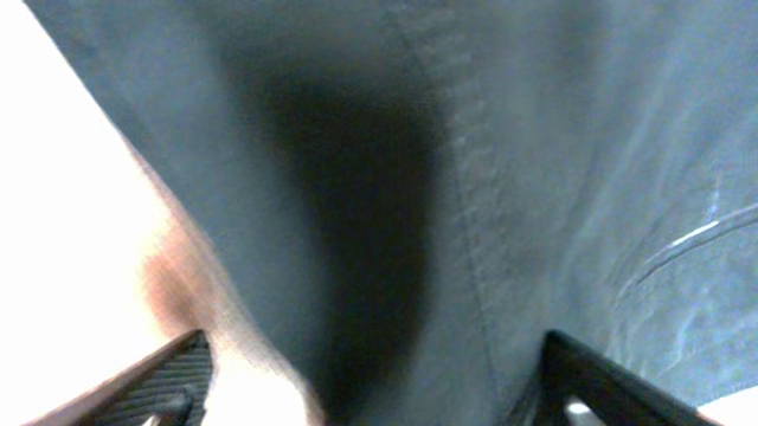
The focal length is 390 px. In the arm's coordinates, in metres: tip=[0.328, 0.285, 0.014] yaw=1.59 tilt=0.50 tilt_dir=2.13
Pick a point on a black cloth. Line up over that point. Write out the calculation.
Black cloth: at (458, 170)
Spot straight below the gripper: (336, 300)
Offset right in the image ≈ 0.045 m
Offset up in the image ≈ 0.040 m
Image right, in the arm's axes = (cos(yaw), sin(yaw)) = (cos(1.59), sin(1.59)) = (-0.019, 1.000)
Image up, in the arm's axes = (-sin(yaw), cos(yaw)) = (-1.000, -0.019)
Move = offset right × image right + offset up × image up = 0.045 × (-0.019, 1.000) + 0.040 × (-1.000, -0.019) = (-0.041, 0.044) m
Goal = tip + move = (0.328, 0.285) + (-0.041, 0.044) = (0.287, 0.329) m
Length of the move = √((-0.041)² + 0.044²) = 0.060 m
Lined up before moving (within 0.02 m)? 0.060 ≥ 0.02, so no
